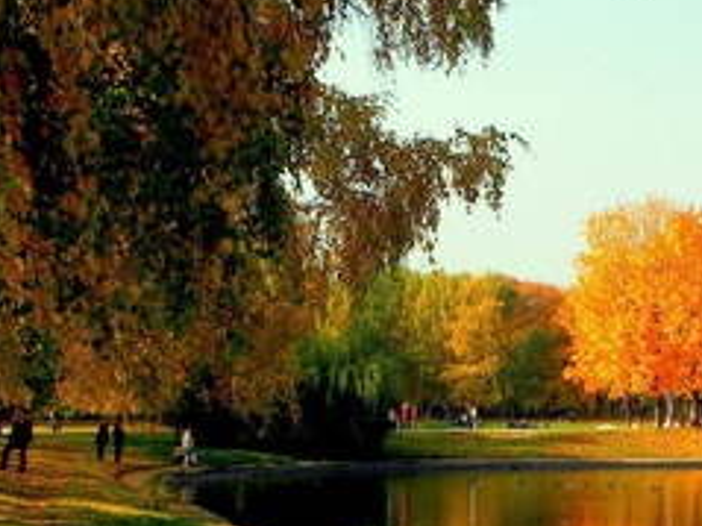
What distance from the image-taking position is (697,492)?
215 feet

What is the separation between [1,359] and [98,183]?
12.4m

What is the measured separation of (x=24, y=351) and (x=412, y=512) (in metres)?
36.4

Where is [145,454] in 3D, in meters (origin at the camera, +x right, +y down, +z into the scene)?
(-7.39, 6.93, 73.60)

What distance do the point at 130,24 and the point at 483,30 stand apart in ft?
48.0

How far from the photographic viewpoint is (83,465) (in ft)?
201

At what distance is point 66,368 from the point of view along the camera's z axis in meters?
32.7

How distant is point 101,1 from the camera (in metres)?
9.45

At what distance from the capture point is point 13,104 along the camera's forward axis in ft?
33.5

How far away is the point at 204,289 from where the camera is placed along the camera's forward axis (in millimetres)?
11927

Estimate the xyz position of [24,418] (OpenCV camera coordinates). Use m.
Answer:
(-8.75, 4.20, 55.28)

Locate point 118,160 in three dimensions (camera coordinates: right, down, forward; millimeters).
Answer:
(-1349, -607, 11839)

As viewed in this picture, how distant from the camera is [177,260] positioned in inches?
463

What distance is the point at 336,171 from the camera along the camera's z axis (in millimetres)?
22807

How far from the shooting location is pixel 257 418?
74.4 meters

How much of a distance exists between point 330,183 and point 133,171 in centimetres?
1151

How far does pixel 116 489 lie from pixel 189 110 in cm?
3776
